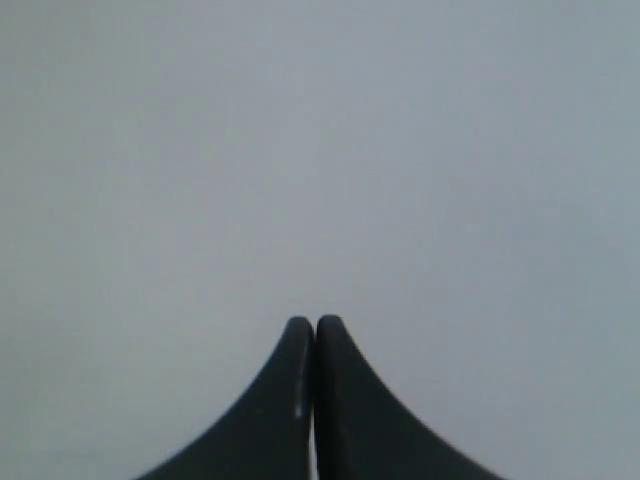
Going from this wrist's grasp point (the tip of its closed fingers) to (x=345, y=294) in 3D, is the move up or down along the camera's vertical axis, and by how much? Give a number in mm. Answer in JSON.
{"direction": "down", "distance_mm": 37}

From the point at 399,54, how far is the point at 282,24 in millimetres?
114

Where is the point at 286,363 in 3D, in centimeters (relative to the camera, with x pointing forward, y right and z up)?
(9.2, -0.6, -2.7)

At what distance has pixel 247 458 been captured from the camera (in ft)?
0.207

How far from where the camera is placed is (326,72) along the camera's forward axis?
1.519 ft

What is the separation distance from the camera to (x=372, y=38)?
0.463 m

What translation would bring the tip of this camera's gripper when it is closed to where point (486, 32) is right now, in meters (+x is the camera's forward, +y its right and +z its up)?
(0.337, 0.155, 0.204)

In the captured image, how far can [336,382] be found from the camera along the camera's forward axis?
0.282 feet

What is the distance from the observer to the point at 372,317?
0.452 m

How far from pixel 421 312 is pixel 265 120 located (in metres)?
0.229

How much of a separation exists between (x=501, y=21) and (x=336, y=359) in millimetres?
450

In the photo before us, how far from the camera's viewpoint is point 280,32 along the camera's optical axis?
467 millimetres

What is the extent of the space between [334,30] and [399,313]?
270mm

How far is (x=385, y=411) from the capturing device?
3.04 inches

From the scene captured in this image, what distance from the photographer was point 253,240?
463mm

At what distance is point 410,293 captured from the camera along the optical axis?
1.480 feet

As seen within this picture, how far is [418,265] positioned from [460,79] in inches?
6.92

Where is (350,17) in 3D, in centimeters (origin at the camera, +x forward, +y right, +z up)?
(46.6, 3.0, 19.0)

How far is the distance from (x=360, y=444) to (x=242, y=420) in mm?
19

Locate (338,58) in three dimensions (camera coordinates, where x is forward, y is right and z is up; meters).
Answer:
(0.463, 0.019, 0.151)

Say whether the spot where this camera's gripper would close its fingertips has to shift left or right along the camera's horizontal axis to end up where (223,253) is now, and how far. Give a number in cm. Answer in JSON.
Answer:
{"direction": "left", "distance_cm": 8.9}

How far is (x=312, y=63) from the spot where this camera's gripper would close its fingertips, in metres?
0.388
